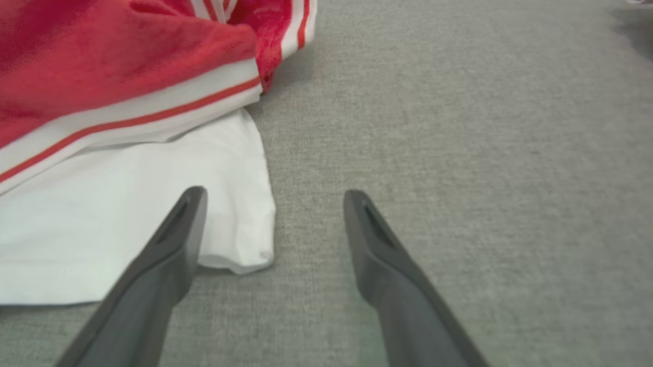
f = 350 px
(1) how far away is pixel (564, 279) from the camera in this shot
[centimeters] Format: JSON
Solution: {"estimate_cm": 11}
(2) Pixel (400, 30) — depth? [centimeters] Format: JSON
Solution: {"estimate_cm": 21}
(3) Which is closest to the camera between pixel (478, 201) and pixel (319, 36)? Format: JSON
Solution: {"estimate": "pixel (478, 201)"}
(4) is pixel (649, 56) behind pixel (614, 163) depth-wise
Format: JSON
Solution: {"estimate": true}
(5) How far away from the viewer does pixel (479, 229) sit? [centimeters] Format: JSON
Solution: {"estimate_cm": 12}
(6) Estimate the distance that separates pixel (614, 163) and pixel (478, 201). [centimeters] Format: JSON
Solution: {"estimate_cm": 6}
